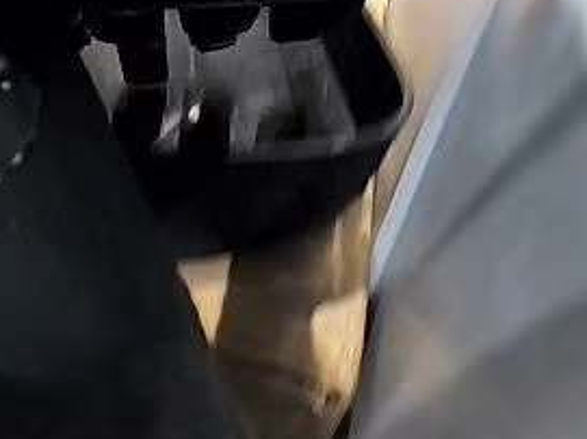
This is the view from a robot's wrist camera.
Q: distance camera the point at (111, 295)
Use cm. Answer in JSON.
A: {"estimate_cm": 5.9}
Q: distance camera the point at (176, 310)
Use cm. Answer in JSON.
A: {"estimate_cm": 6.8}
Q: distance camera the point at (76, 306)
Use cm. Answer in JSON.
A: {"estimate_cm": 5.7}
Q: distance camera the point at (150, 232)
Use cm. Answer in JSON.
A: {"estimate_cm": 6.5}
